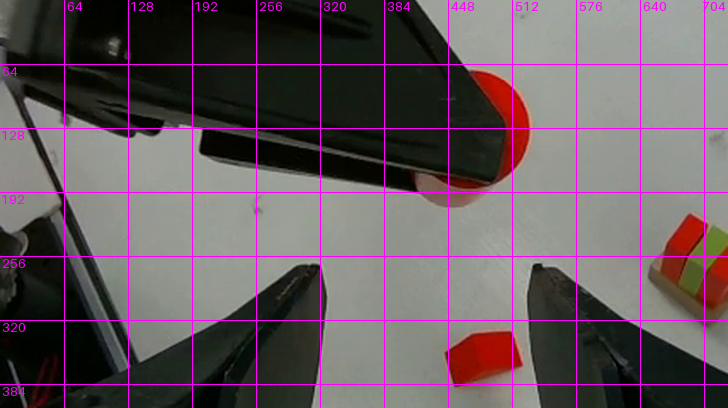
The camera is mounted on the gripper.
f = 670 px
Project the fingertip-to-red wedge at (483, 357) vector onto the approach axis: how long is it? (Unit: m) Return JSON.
{"answer_m": 0.116}

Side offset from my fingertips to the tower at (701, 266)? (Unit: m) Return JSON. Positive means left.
{"left_m": -0.154}

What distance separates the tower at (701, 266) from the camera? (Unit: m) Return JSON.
{"answer_m": 0.370}

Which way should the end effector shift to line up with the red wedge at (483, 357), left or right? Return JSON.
{"answer": "right"}

